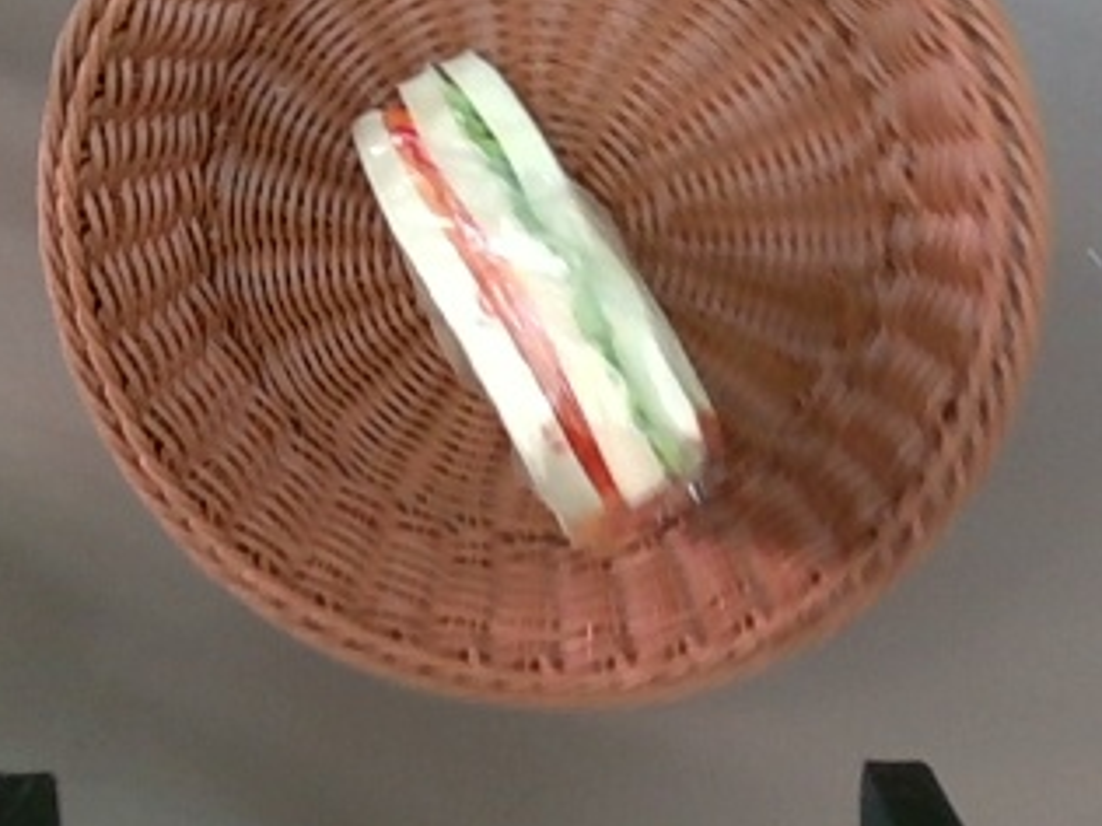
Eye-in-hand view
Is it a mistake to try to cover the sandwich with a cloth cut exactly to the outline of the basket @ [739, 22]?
no
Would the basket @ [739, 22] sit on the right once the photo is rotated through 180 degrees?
no
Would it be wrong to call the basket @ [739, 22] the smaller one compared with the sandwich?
yes
